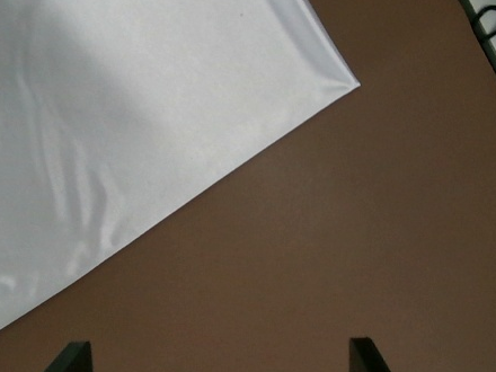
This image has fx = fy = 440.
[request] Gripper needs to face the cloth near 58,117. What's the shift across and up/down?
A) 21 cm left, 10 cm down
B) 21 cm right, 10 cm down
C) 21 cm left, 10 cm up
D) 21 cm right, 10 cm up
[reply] C)
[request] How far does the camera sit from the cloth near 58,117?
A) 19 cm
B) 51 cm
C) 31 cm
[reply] B)
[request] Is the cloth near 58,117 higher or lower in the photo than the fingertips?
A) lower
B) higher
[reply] B)
